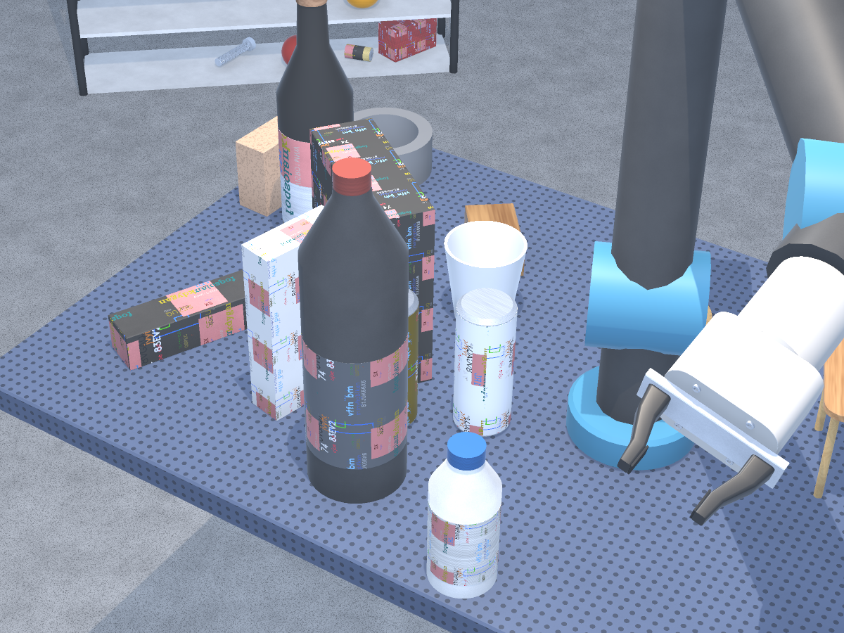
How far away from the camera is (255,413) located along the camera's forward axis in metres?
1.433

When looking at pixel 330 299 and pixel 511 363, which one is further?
pixel 511 363

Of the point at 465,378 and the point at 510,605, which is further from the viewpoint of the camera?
the point at 465,378

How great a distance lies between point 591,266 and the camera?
5.330 ft

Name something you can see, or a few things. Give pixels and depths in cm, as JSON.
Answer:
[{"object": "box", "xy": [179, 321], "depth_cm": 148.0}, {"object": "bottle", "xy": [463, 520], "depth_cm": 120.1}]

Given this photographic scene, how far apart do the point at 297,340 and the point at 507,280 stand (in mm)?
225

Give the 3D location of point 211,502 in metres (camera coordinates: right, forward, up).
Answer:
(-0.184, 1.358, -0.162)

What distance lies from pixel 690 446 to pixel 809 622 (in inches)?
8.21

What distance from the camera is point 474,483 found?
1.194 m

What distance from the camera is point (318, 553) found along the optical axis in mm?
1309

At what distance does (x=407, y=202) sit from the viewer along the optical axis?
1.364 metres

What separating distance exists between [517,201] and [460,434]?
56.9 cm

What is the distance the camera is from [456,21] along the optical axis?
11.592 feet

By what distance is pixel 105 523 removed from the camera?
243.4 centimetres

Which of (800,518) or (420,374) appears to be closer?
(800,518)

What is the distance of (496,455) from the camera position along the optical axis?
1.391m

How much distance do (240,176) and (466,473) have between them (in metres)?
0.608

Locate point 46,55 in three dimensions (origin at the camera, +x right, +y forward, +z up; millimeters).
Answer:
(-883, 3660, 614)
